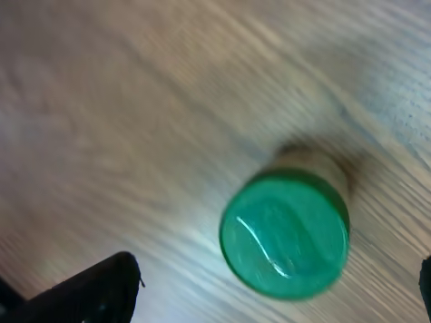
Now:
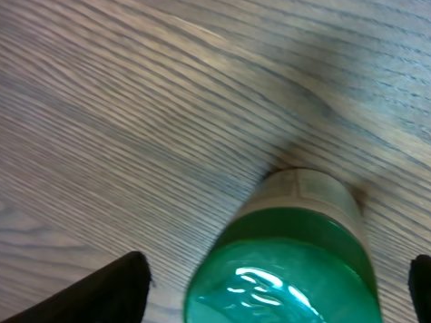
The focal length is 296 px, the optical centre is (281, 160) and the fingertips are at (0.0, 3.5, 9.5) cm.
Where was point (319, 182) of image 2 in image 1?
[326, 162]
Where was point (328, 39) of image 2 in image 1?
[358, 59]
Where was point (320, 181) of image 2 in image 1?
[327, 162]
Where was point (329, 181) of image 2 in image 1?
[333, 164]
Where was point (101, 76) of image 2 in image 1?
[174, 44]
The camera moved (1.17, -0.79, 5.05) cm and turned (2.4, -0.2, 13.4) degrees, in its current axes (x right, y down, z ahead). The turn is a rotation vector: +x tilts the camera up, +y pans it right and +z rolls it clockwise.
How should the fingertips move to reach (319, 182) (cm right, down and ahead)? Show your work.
In image 1: (326, 162)
Lens distortion: small
Corrected for the turn = (326, 162) rotated by (-2.4, 0.2, -13.4) degrees = (328, 164)
Disparity in y = 164 − 182 = -18 px
Pixels from centre = 164 − 160 = 4 px
Depth = (focal length × move down − pixels from centre × move ahead) ÷ disparity = (296 × (-0.79) − 4 × 5.05) ÷ (-18) = (-233.84 − 20.2) ÷ (-18) = -254.04 ÷ (-18) = 14.1 cm
Right of the camera = (x − centre x) × depth ÷ focal length = (319 − 281) × 14.1 ÷ 296 = 1.8 cm
Down from the camera = (y − centre y) × depth ÷ focal length = (182 − 160) × 14.1 ÷ 296 = 1.0 cm
Offset = (right, down, depth) − fingertips = (1.8, 1.0, 14.1) − (0.0, 3.5, 9.5) = (1.8, -2.5, 4.6) cm
Between the fingers? no
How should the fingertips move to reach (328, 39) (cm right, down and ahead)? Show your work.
In image 1: (358, 59)
Lens distortion: small
Corrected for the turn = (358, 59) rotated by (-2.4, 0.2, -13.4) degrees = (334, 58)
Disparity in y = 58 − 39 = 19 px
Pixels from centre = 58 − 160 = -102 px
Depth = (focal length × move down − pixels from centre × move ahead) ÷ disparity = (296 × (-0.79) − (-102) × 5.05) ÷ 19 = (-233.84 − (-515.1)) ÷ 19 = 281.26 ÷ 19 = 14.8 cm
Right of the camera = (x − centre x) × depth ÷ focal length = (328 − 281) × 14.8 ÷ 296 = 2.4 cm
Down from the camera = (y − centre y) × depth ÷ focal length = (39 − 160) × 14.8 ÷ 296 = -6.1 cm
Offset = (right, down, depth) − fingertips = (2.4, -6.1, 14.8) − (0.0, 3.5, 9.5) = (2.4, -9.6, 5.3) cm
Between the fingers? no
